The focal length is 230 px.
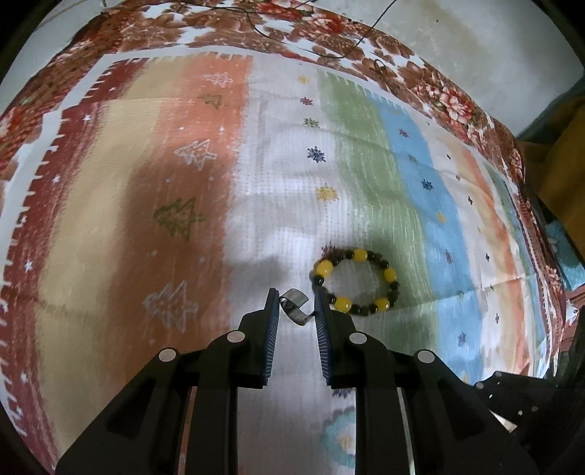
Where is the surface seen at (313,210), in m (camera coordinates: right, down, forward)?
(0.016, -0.029, 0.206)

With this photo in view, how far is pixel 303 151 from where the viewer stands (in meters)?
0.23

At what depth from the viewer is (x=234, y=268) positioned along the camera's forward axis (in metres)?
0.16

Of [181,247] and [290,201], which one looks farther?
[290,201]

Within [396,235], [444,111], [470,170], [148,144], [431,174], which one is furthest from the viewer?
[444,111]

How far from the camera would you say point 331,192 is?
0.727 feet

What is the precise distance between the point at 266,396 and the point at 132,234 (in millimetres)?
160

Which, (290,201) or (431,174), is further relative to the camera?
(431,174)

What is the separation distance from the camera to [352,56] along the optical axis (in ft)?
1.40

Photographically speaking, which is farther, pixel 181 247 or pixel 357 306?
pixel 357 306

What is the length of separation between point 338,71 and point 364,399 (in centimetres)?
49.8

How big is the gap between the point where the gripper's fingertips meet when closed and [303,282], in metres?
0.05

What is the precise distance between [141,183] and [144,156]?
32 millimetres

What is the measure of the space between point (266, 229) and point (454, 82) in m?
1.04

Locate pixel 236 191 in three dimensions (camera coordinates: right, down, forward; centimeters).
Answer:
(-5.2, -4.3, 18.7)

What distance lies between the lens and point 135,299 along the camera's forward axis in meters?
0.13

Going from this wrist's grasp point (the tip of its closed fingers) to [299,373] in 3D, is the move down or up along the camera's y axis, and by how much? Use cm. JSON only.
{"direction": "down", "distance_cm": 6.4}

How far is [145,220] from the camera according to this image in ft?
0.49

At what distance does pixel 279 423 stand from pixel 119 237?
7.46 inches

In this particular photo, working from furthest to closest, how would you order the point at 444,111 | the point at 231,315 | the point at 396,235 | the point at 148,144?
the point at 444,111
the point at 396,235
the point at 148,144
the point at 231,315

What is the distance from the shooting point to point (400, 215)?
0.25 metres

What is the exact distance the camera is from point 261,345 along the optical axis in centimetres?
7.7

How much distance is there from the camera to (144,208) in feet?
0.50

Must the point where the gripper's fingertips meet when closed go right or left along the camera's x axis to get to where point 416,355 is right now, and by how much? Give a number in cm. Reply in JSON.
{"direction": "right", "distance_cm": 4.3}

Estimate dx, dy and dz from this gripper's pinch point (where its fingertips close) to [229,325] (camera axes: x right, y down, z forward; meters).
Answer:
(-0.047, 0.024, 0.016)

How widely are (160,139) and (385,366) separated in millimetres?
247

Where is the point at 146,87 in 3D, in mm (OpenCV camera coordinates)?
(-201, -207, 197)
